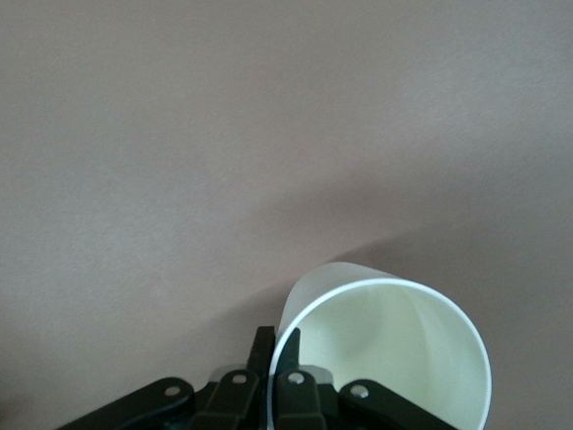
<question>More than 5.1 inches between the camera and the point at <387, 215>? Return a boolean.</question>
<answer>true</answer>
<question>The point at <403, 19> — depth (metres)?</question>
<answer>approx. 0.244 metres</answer>
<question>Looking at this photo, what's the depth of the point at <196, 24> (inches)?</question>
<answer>approx. 9.6 inches</answer>
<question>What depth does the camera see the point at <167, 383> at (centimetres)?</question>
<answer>approx. 11.3 centimetres</answer>
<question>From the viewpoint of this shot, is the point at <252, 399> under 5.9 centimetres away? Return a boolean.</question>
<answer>false</answer>
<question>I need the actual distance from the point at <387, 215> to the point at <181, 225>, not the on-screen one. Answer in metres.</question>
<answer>approx. 0.131 metres</answer>
